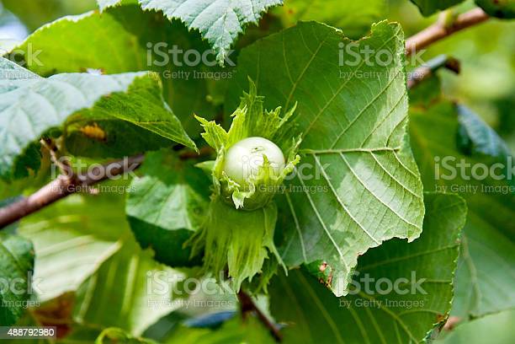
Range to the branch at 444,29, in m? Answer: 0.367 m.
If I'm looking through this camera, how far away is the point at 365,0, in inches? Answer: 13.3 in.
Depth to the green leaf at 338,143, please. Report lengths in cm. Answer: 29.0 cm.
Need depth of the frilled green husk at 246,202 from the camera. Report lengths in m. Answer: 0.275 m.
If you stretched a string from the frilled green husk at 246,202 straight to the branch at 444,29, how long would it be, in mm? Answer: 130 mm.
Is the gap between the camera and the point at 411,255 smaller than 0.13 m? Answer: No.
